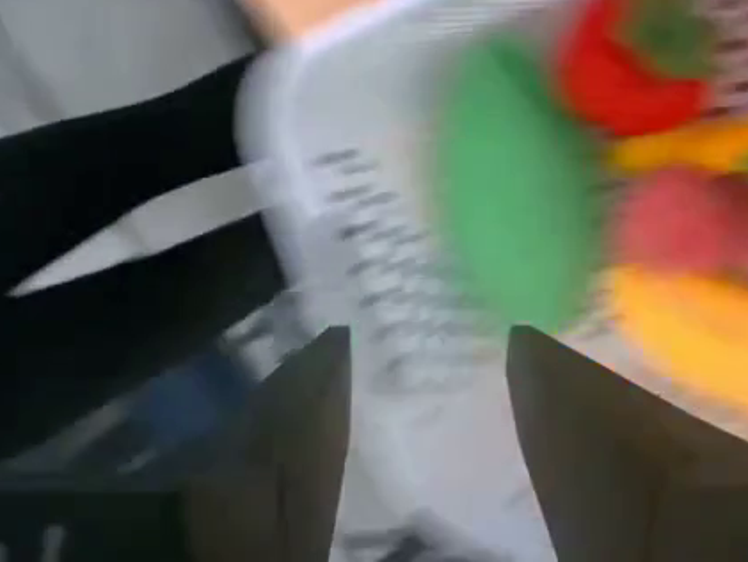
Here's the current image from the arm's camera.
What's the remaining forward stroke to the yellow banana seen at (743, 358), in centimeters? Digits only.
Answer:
4.3
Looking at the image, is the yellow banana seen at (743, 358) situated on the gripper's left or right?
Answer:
right
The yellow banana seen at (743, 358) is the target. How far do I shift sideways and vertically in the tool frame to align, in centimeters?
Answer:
right 9.0, down 3.0
